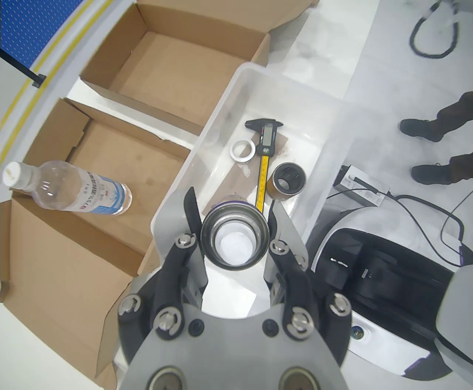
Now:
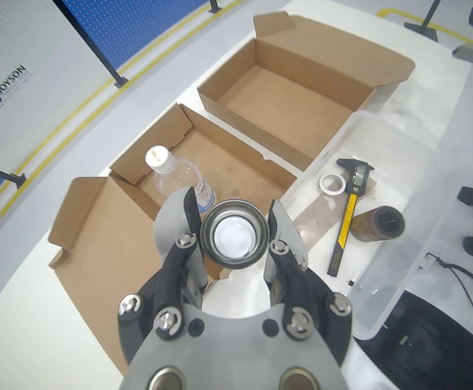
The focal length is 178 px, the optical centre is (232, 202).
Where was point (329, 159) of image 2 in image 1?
[238, 123]
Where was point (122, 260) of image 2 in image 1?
[52, 280]
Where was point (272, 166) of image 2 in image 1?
[172, 145]
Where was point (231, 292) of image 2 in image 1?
hidden
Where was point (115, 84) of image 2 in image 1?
[33, 84]
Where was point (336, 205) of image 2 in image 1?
[250, 171]
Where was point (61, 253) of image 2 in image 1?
[1, 285]
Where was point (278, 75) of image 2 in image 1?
[174, 39]
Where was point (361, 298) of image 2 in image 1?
hidden
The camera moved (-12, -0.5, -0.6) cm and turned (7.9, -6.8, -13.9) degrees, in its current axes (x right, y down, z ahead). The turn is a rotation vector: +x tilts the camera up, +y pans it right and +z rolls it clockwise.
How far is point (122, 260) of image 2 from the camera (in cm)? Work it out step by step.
Same point in image 1: (52, 280)
Lens distortion: too large to triangulate
Depth ≈ 33.7 cm
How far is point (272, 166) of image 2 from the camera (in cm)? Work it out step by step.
Same point in image 1: (172, 145)
Lens distortion: small
With the camera's turn undone = (172, 145) rotated by (-7.9, 6.8, 13.9) degrees = (208, 163)
Shift in x = 208 - 272 = -64 px
Pixels from centre = 208 - 232 = -24 px
Depth = (focal length × move right - pixels from centre × move ahead) / shift = (178 × (-12) - (-24) × (-0.6)) / (-64) = (-2136 - 14.4) / (-64) = -2150.4 / (-64) = 33.6 cm
